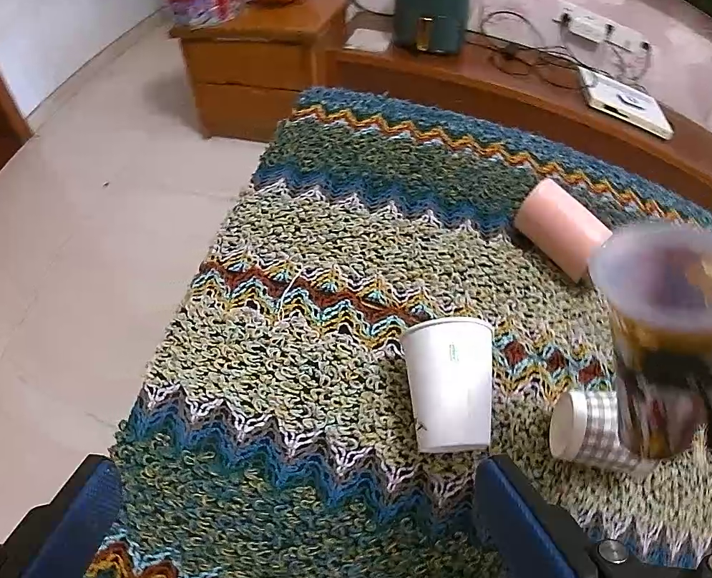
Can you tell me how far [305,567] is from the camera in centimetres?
26.4

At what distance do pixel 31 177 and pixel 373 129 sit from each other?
1.661 metres

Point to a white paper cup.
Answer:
(449, 383)

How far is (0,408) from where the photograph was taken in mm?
916

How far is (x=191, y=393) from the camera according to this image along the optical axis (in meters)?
0.333

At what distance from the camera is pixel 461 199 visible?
46.5 cm

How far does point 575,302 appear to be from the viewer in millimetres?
399

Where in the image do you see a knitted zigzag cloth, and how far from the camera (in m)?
[292, 300], 0.383 m

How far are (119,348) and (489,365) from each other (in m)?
1.045

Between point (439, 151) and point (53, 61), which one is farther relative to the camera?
point (53, 61)

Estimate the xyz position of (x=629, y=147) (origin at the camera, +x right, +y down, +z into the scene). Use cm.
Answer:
(87.8, -46.3, 115.4)

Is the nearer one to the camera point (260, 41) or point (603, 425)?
point (603, 425)

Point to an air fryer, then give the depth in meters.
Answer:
(432, 8), 1.100 meters

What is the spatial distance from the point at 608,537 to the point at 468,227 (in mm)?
324

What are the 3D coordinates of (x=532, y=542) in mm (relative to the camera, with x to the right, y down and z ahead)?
(40, 53, 78)

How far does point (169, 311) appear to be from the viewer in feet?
3.673

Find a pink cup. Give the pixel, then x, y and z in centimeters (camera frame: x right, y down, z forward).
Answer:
(563, 225), at (19.9, -6.3, 38.5)

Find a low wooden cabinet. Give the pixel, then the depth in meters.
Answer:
(542, 100), 1.163 meters

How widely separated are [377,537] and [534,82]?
54.26 inches

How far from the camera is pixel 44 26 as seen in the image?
145.2cm

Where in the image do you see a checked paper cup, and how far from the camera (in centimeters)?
(589, 433), 27.4 centimeters

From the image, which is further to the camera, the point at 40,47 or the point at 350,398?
the point at 40,47

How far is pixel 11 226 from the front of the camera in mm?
1285
